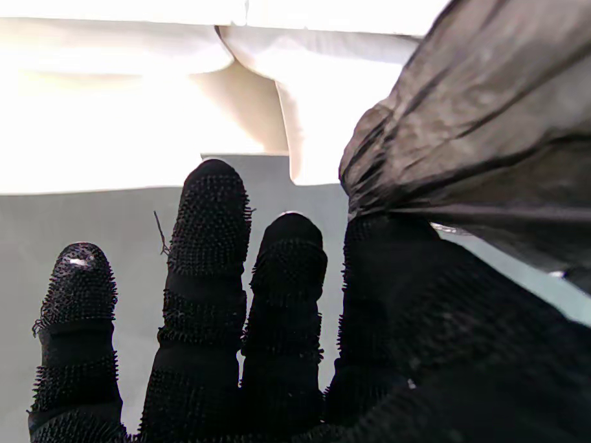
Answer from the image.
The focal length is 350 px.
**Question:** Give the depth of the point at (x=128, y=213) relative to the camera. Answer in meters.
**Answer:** Roughly 0.368 meters.

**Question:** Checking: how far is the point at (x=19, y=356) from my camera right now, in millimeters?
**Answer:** Roughly 297 millimeters.

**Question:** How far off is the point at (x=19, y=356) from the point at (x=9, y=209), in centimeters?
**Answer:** Roughly 14.2 centimeters.

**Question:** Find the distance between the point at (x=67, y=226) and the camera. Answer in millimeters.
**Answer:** Roughly 340 millimeters.

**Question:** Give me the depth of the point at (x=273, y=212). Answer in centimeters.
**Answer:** Roughly 45.1 centimeters.

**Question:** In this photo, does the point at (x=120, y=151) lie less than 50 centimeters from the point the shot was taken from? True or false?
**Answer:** True.

